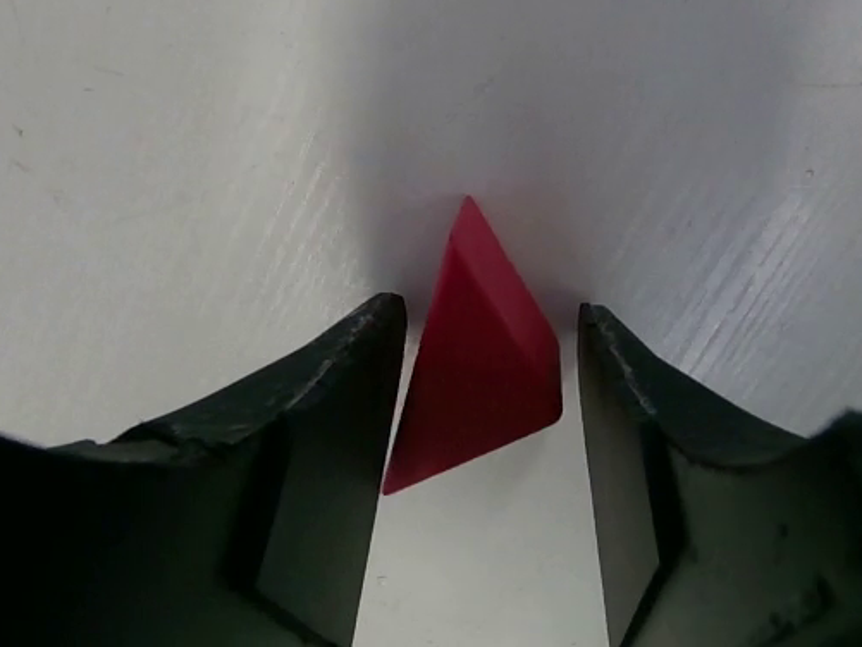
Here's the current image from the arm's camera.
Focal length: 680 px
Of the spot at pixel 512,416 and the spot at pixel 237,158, the spot at pixel 237,158 is lower.
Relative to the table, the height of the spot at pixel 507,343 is 2.7cm.
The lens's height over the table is 14.1cm.
